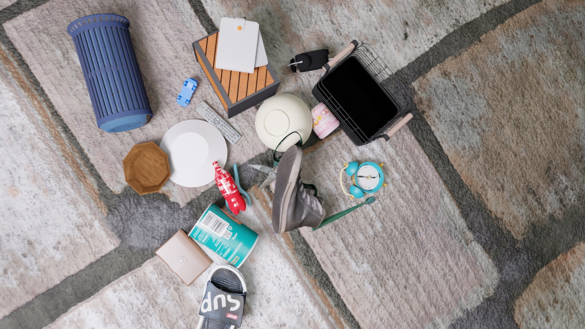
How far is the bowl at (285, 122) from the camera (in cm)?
104.9
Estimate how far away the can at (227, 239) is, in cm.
103.0
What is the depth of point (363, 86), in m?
1.017
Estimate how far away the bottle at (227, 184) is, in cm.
103.9
